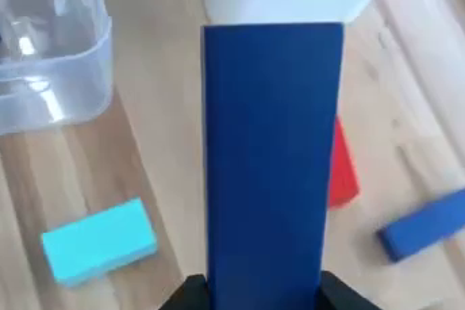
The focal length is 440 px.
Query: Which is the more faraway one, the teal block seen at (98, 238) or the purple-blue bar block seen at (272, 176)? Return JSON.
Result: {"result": "teal block"}
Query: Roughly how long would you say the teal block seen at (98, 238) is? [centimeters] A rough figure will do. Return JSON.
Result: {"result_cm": 6}
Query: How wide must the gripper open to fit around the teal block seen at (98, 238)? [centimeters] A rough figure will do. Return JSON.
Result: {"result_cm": 3}
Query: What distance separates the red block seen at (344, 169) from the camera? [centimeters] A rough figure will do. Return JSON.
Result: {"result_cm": 28}
